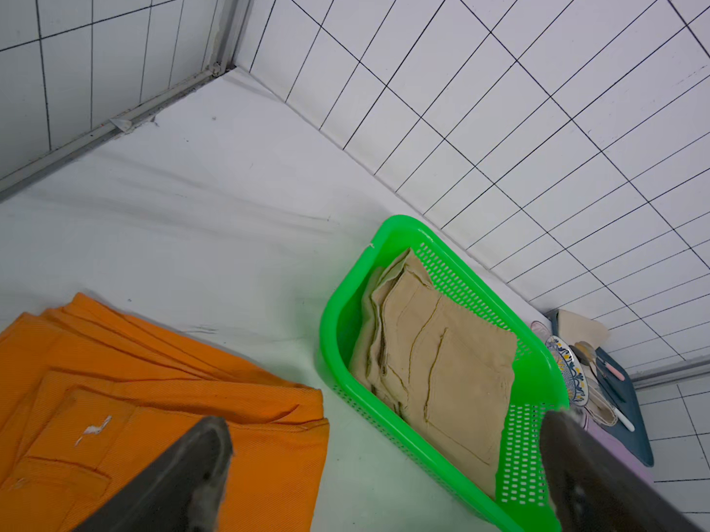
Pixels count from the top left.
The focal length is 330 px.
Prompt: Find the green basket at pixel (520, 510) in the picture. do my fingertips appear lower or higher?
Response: higher

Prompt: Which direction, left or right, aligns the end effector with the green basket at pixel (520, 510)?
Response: right

